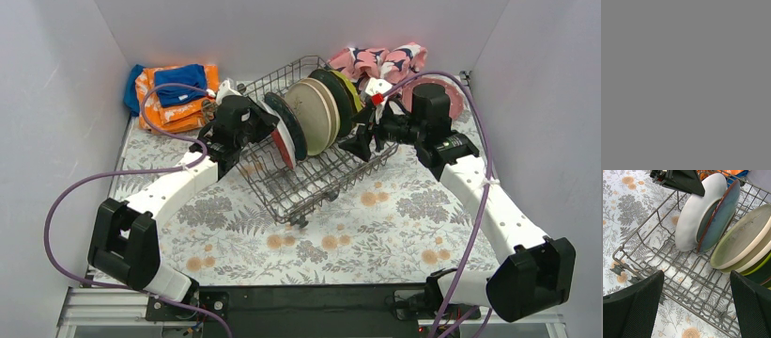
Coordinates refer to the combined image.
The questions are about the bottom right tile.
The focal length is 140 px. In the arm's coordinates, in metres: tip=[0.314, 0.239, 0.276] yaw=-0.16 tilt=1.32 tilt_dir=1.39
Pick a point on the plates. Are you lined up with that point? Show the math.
Plates: at (743, 237)
Going straight down, the gripper lands at: (689, 302)
Gap right in the picture ≈ 0.122 m
Gap up in the picture ≈ 0.138 m
Picture right, in the arm's axes = (cos(yaw), sin(yaw)) = (cos(-0.16), sin(-0.16)) = (0.987, -0.159)
Picture up, in the arm's axes = (-sin(yaw), cos(yaw)) = (0.159, 0.987)
Move = gap right × picture right + gap up × picture up = 0.122 × (0.987, -0.159) + 0.138 × (0.159, 0.987) = (0.142, 0.117) m
Goal = tip + move = (0.314, 0.239) + (0.142, 0.117) = (0.456, 0.356) m
Length of the move = √(0.142² + 0.117²) = 0.184 m
Lined up (within 0.02 m)? 0.184 ≥ 0.02, so no
